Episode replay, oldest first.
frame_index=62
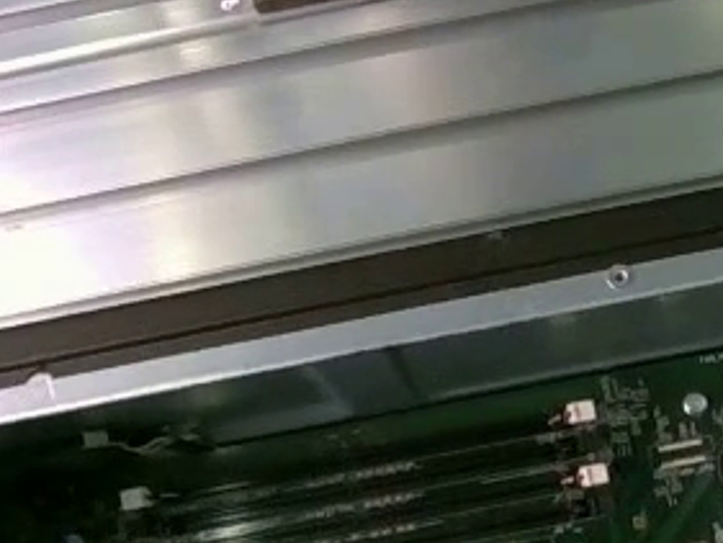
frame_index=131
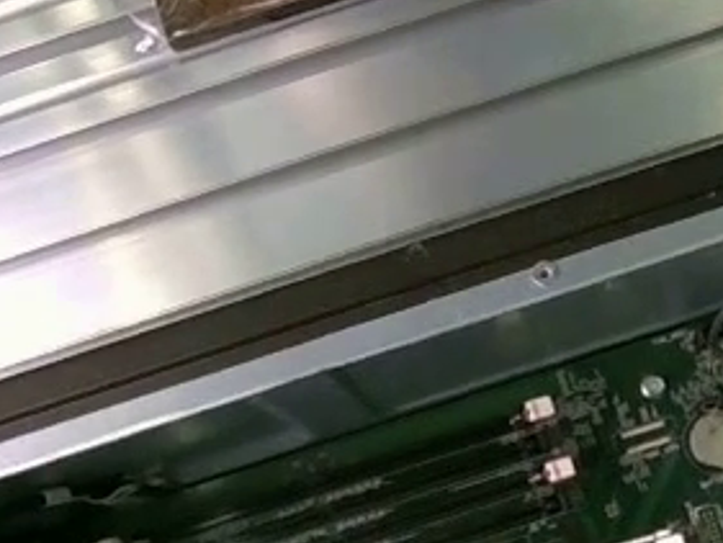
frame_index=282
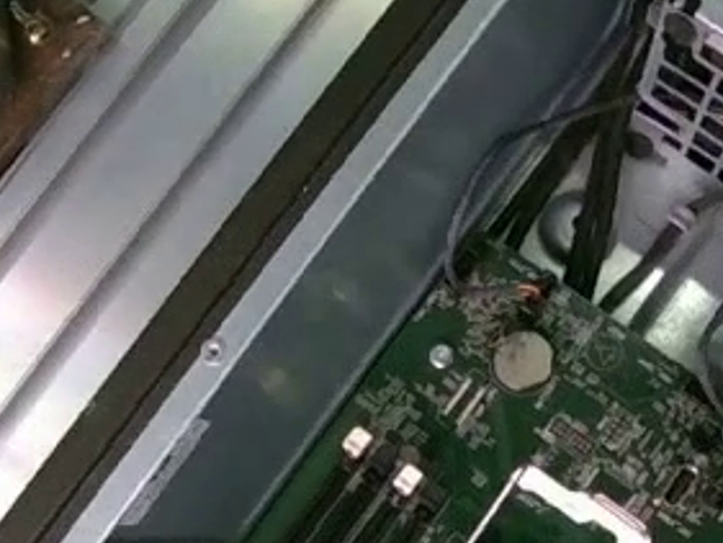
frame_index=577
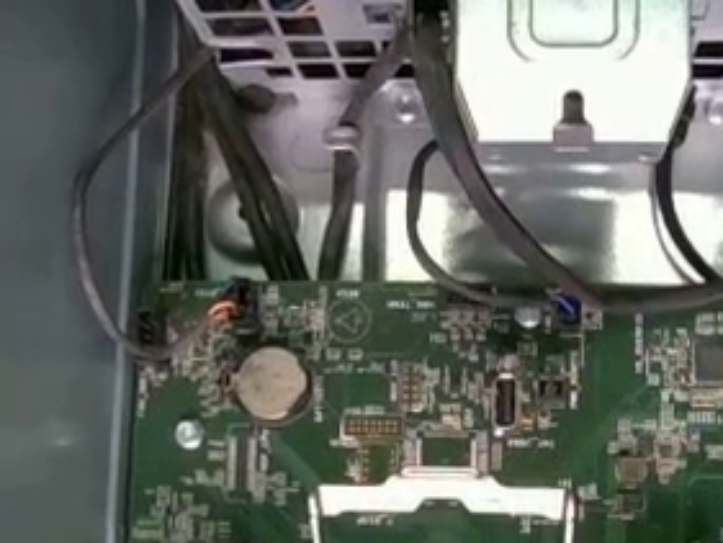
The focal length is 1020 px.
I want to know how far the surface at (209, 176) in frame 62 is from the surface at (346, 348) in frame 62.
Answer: Approx. 211 millimetres
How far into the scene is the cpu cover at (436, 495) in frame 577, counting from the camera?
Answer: Approx. 275 millimetres
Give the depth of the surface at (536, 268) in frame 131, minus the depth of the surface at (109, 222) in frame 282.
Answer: -198 millimetres
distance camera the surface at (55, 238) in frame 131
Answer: Approx. 397 millimetres
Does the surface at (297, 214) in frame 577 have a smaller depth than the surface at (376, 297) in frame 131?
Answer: No
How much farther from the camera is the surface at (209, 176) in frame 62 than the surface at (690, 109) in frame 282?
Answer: 72 millimetres
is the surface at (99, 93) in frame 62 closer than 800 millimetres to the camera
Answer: Yes
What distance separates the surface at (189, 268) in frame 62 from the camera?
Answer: Approx. 384 millimetres
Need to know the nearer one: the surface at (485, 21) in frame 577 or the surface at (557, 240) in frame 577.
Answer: The surface at (485, 21) in frame 577
